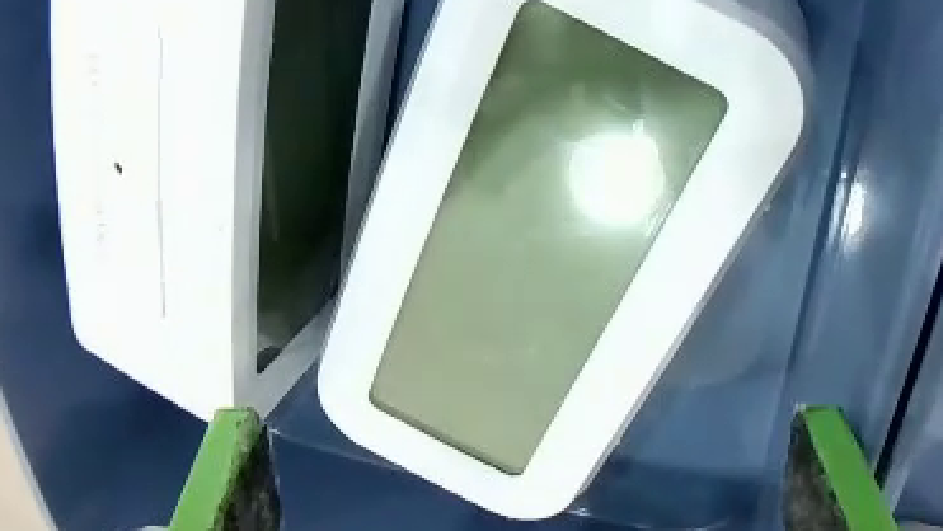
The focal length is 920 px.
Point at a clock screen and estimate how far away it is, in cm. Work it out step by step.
Position in the image: (557, 224)
Edges: (443, 197), (625, 288)
Apparent size = sqrt((625 - 443)^2 + (288 - 197)^2) = 203 px
Actual size: about 4.0 cm
Distance from the camera = focal length * actual size / apparent size = 920 * 4.0 / 203 = 18.1 cm
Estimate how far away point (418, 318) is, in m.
0.193
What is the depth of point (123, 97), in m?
0.159
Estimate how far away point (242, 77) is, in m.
0.154
